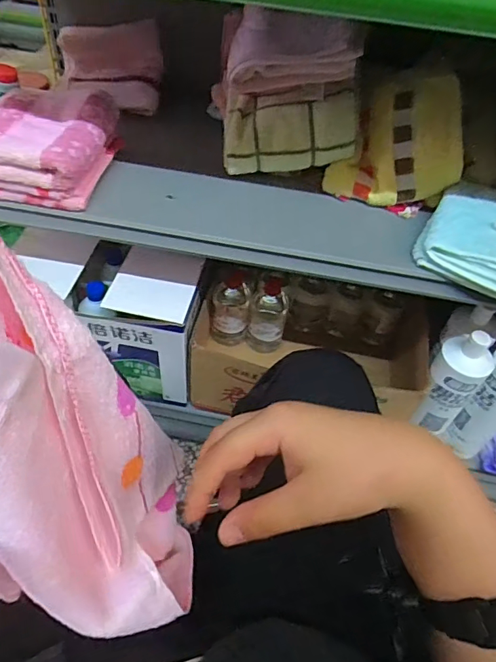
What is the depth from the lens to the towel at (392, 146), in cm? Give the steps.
Opposite edges: (325, 170), (463, 169)
Physical size across the view ≈ 18.2 cm
Apparent size = sqrt((463 - 325)^2 + (170 - 169)^2) = 138 px
Focal length ≈ 470 px
Depth = focal length * physical size / apparent size = 470 * 18.2 / 138 = 62.0 cm
